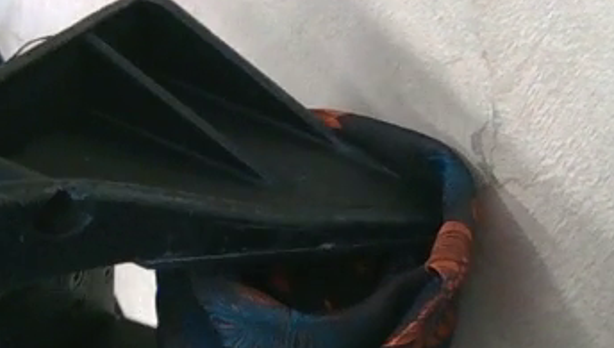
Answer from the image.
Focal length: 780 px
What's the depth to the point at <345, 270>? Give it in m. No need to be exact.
It's roughly 0.15 meters from the lens.
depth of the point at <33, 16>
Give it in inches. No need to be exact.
Approximately 18 inches.
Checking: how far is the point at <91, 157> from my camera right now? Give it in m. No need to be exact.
The depth is 0.14 meters.
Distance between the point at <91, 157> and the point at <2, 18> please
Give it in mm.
About 429 millimeters.
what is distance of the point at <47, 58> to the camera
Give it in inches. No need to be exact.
Looks like 6 inches.
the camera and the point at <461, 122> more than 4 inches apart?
yes
